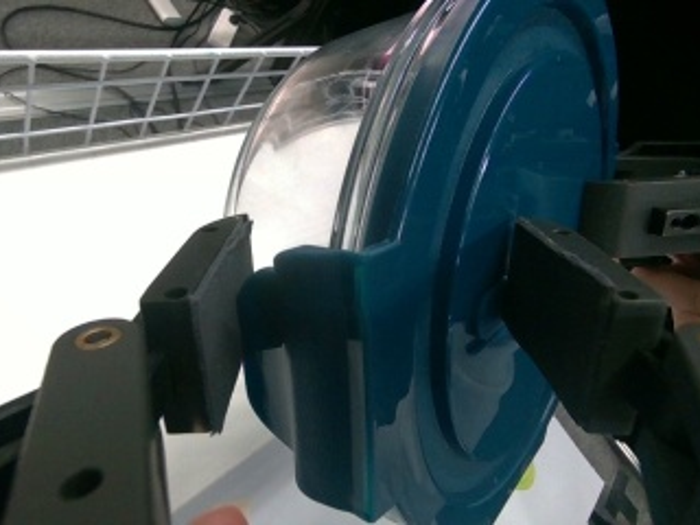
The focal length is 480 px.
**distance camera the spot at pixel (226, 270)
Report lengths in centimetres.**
Around 9 cm.

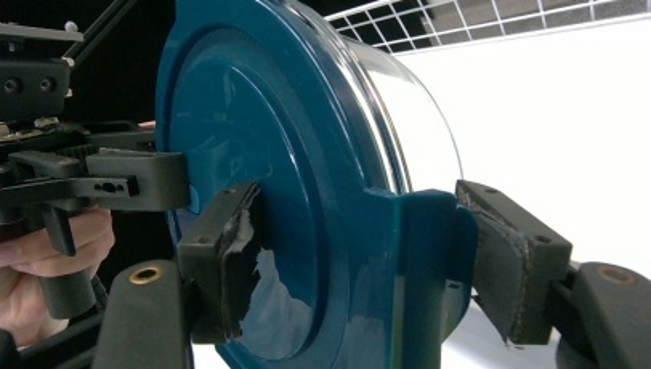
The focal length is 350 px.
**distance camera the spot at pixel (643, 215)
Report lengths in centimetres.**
Around 24 cm.

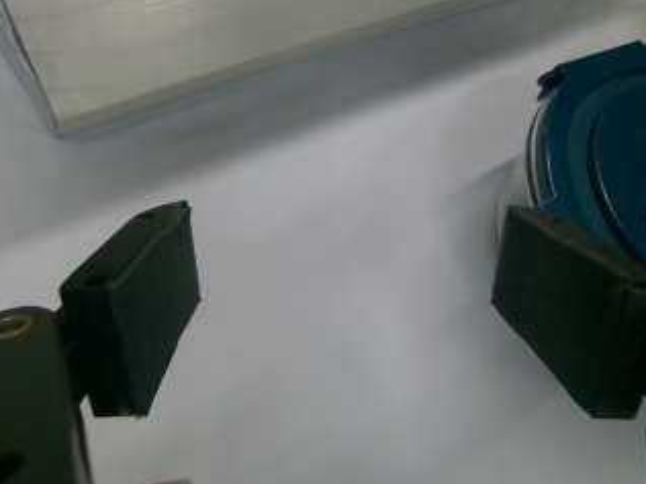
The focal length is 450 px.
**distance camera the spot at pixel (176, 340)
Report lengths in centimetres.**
Around 10 cm.

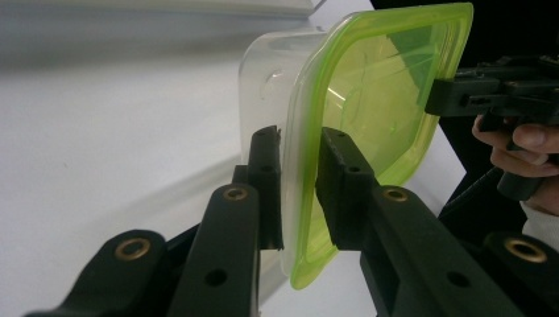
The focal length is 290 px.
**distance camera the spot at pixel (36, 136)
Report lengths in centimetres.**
Around 15 cm.

